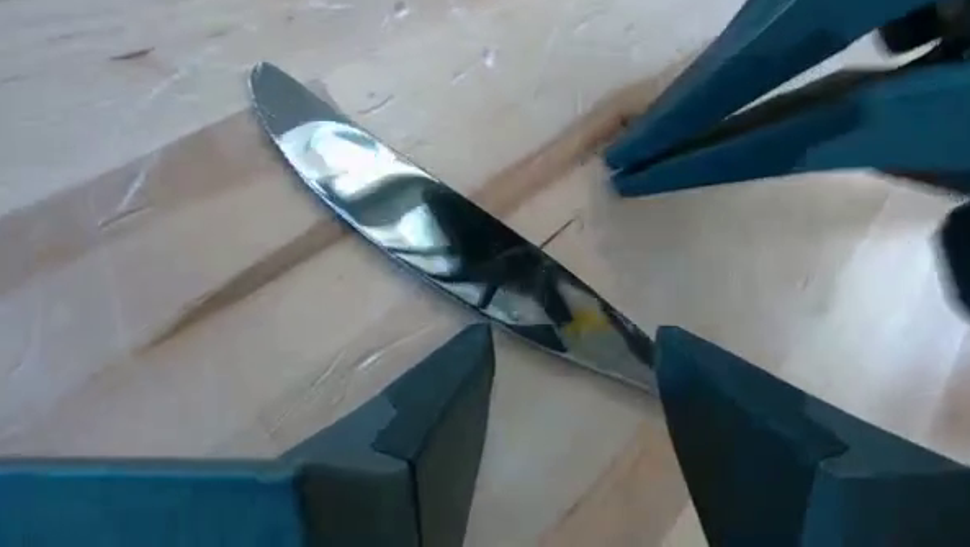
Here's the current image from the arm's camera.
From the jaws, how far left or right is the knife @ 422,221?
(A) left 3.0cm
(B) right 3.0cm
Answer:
A
